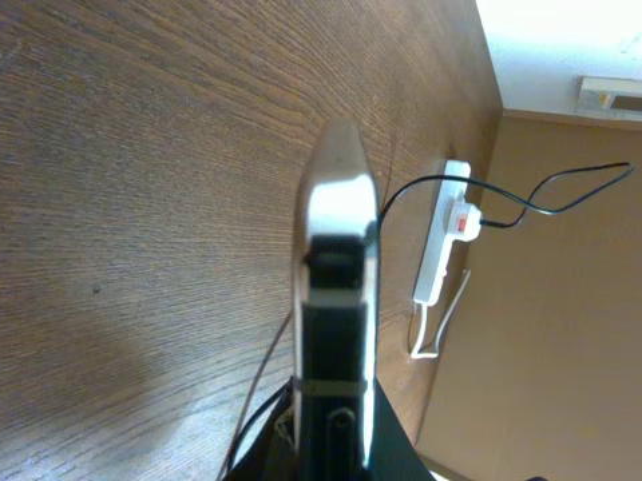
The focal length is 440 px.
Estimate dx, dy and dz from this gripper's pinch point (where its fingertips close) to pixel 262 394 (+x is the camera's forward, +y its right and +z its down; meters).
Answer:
(0.203, -0.043, 0.072)

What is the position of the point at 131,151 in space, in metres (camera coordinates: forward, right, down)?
(0.167, -0.071, -0.034)

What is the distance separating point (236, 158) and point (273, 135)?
3.2 cm

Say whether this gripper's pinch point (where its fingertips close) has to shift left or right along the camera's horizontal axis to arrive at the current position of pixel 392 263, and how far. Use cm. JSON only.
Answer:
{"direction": "right", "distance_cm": 7.6}

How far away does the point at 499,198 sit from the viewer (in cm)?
87.7

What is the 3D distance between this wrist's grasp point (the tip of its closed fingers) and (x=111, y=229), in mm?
117

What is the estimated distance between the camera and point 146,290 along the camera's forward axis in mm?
189

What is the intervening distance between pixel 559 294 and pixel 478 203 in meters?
0.238

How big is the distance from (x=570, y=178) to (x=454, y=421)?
555 mm

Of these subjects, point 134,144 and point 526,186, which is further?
point 526,186

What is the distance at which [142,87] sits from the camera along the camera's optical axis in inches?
6.47

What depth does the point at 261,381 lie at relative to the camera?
29.2cm

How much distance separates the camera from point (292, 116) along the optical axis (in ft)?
0.826

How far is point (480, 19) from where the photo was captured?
571mm

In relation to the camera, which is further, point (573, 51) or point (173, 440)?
point (573, 51)

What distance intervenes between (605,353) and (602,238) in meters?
0.217

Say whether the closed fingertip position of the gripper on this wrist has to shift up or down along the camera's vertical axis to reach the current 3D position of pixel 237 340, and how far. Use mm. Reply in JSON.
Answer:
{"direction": "down", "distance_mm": 24}

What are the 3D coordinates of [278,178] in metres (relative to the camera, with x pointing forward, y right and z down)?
(0.254, -0.024, -0.036)

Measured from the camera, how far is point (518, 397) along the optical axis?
2.799ft

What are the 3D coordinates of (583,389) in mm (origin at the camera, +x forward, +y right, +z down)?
(801, 504, 286)

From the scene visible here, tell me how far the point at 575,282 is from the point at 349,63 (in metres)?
0.730

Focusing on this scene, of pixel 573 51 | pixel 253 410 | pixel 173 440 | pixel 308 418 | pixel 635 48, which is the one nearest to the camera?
pixel 308 418

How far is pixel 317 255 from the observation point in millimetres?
62

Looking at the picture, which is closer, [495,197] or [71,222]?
[71,222]

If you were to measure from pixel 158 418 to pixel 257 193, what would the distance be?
124 millimetres

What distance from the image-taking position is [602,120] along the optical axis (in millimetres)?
808

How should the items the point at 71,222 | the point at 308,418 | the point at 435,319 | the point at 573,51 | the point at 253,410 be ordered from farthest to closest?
1. the point at 435,319
2. the point at 573,51
3. the point at 253,410
4. the point at 71,222
5. the point at 308,418
